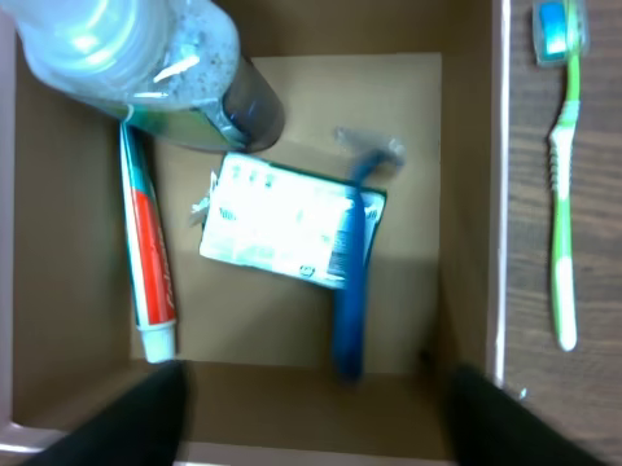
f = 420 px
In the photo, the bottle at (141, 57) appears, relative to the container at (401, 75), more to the left.
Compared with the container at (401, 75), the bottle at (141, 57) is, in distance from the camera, closer.
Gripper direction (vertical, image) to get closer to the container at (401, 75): up.
